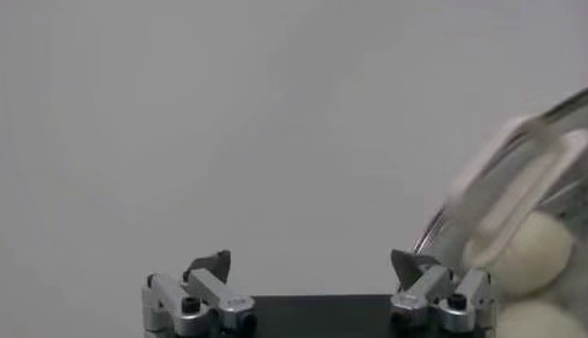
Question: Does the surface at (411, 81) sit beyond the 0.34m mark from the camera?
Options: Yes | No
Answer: Yes

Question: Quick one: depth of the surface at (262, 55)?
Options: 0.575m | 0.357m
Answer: 0.575m

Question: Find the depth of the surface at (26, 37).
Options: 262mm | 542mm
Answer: 542mm

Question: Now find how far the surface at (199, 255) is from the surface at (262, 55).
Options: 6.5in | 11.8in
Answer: 11.8in

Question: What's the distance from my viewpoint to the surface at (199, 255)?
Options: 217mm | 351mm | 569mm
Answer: 569mm

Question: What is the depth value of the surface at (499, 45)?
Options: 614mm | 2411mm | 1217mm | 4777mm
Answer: 614mm

